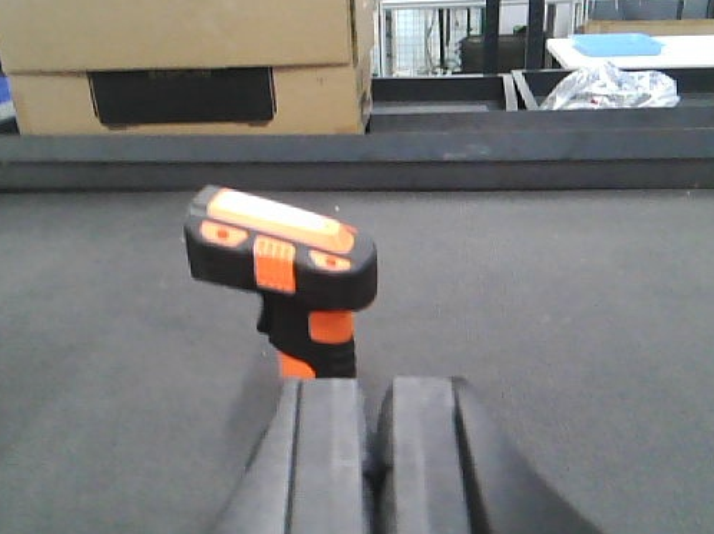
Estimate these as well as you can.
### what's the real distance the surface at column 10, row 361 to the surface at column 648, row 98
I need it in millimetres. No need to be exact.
1394

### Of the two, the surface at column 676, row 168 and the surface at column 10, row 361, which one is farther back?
surface at column 676, row 168

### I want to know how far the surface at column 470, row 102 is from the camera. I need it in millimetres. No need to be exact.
1732

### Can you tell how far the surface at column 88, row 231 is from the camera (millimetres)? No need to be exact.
865

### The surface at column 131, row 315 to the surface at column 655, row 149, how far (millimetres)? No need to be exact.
654

